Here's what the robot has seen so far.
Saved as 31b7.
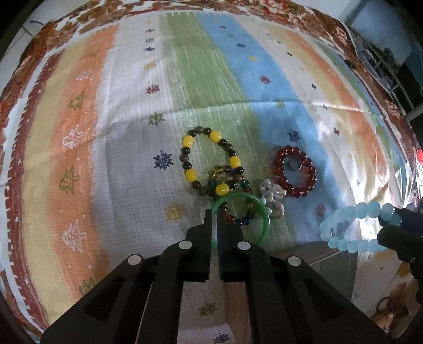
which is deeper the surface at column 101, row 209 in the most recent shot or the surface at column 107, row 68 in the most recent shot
Looks like the surface at column 107, row 68 in the most recent shot.
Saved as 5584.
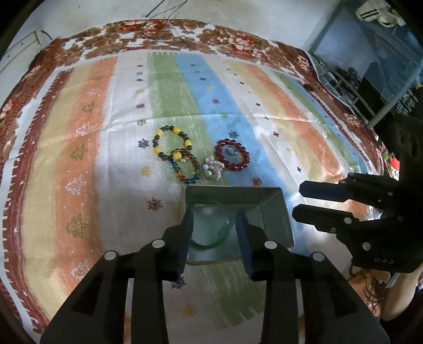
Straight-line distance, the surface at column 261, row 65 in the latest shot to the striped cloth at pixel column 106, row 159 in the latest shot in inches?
It comes to 33.8 in.
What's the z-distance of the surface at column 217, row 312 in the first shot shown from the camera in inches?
Depth: 5.4 in.
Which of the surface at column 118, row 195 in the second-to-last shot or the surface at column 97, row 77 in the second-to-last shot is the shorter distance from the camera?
Looks like the surface at column 118, row 195 in the second-to-last shot.
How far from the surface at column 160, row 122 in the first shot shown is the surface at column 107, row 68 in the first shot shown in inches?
Approximately 7.0 in.
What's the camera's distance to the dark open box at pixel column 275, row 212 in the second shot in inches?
9.0 in from the camera.
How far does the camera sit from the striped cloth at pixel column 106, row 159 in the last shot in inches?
It's 9.2 in away.
